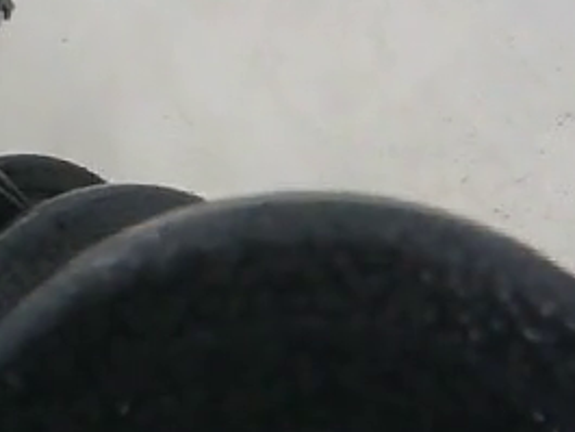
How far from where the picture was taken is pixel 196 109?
1.560ft

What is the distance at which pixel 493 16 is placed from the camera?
407mm

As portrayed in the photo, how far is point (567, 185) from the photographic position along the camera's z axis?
0.363 meters

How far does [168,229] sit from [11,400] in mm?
20

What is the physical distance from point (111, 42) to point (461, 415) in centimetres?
45.2

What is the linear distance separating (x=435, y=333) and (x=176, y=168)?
38.0 centimetres

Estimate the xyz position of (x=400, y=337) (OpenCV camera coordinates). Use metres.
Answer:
(0.010, 0.011, 0.094)

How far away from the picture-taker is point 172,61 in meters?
0.496

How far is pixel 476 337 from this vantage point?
3.70 inches

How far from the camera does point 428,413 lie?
95 mm

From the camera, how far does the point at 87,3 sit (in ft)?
1.789

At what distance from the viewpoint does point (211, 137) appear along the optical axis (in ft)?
1.522

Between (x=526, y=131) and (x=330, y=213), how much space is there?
29.6cm

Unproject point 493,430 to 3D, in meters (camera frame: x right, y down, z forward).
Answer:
(0.019, 0.019, 0.095)

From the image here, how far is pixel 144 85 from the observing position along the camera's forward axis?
1.641 feet

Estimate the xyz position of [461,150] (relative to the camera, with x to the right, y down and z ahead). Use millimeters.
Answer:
(64, -24, 392)

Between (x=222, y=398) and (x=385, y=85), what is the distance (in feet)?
1.109

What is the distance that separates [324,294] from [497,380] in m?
0.017
